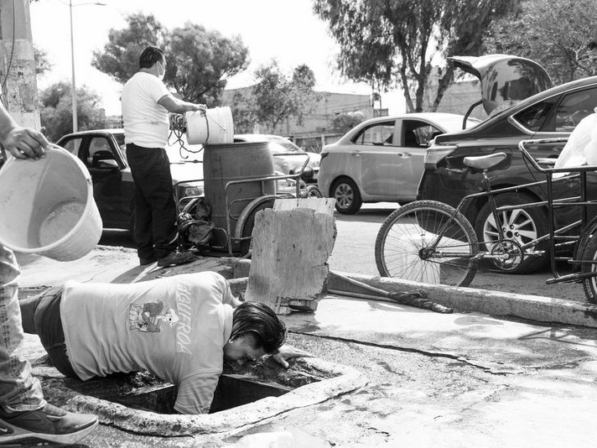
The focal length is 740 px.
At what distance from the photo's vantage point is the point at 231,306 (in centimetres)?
352

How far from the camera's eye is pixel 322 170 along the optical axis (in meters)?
12.7

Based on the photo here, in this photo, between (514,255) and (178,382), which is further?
(514,255)

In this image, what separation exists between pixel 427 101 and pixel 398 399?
3132cm

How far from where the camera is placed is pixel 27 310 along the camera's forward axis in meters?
3.54

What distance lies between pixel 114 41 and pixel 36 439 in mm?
44435

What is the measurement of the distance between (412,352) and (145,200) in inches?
148

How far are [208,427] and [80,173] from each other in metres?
1.18

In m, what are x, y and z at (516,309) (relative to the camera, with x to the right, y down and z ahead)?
(1.45, 0.57, 4.88)

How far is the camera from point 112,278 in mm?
6875

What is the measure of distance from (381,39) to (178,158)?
18.5 meters

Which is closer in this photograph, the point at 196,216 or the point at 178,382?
the point at 178,382

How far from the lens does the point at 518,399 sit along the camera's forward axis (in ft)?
10.3

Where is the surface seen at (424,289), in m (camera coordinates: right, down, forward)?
(0.93, 0.48, 5.40)

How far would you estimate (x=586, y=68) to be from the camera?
1819 cm

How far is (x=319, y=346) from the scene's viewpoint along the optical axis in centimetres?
432

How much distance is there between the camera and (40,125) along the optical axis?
29.6ft

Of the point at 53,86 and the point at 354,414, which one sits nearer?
the point at 354,414

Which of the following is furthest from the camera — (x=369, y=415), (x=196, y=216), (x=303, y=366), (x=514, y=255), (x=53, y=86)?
(x=53, y=86)

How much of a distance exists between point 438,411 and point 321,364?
817 millimetres

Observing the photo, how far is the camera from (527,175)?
6.36 m

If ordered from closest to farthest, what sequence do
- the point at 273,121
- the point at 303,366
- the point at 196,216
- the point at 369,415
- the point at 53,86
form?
the point at 369,415 → the point at 303,366 → the point at 196,216 → the point at 273,121 → the point at 53,86

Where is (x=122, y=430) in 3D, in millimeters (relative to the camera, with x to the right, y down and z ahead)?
(-705, 830, 2973)
